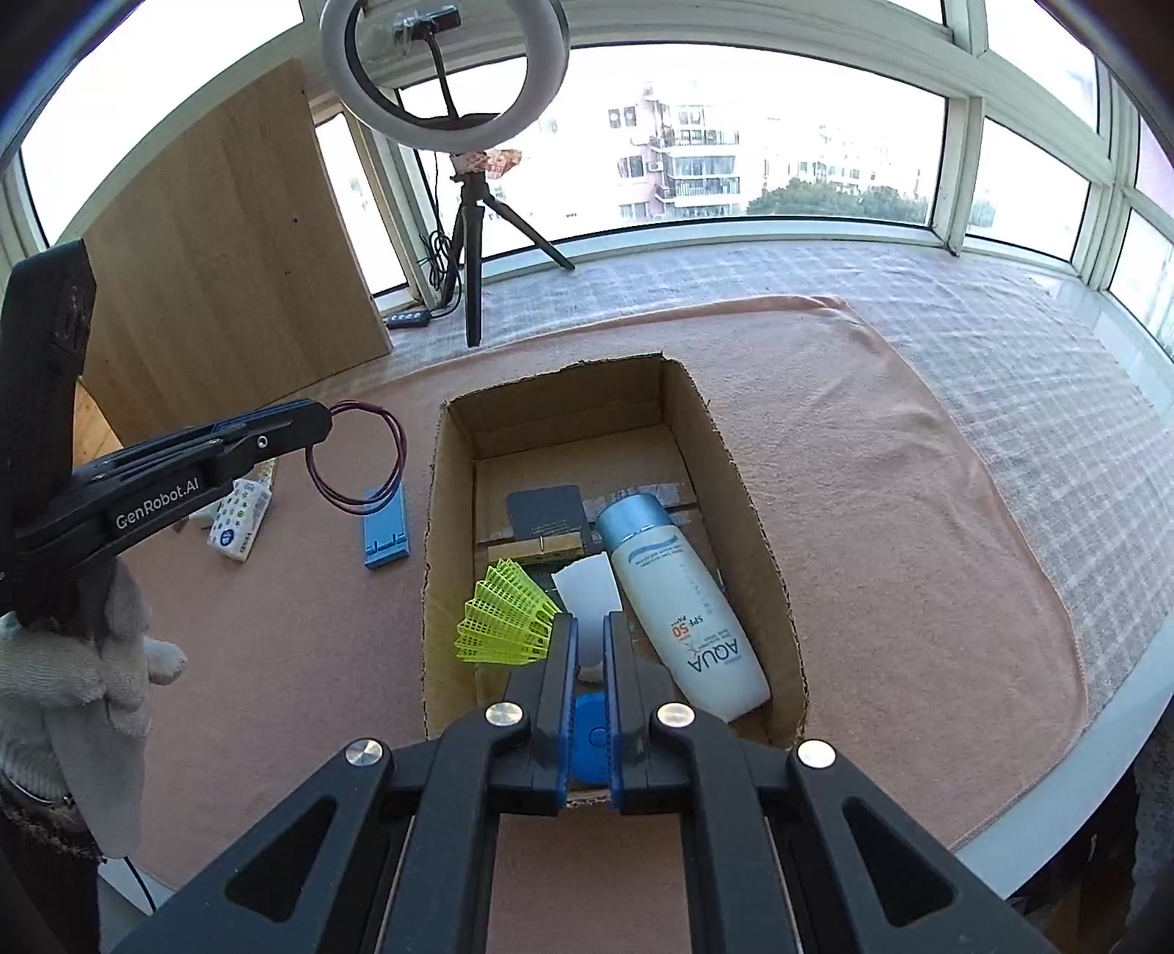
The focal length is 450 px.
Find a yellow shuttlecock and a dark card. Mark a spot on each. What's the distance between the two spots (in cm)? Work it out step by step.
Yellow shuttlecock: at (507, 624), depth ≈ 21.8 cm
Dark card: at (545, 509), depth ≈ 30.8 cm
Offset across the image ≈ 5.8 cm
Depth offset = 30.8 - 21.8 = 9.0 cm
Total distance = √(offset across the image² + depth offset²) = √(5.8² + 9.0²) = 10.7 cm
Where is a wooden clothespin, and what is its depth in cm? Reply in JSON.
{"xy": [535, 547], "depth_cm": 27.9}
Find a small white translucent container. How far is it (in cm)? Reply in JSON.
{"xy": [588, 587], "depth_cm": 13.1}
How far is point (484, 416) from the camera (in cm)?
32.0
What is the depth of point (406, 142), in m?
0.319
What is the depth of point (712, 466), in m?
0.267
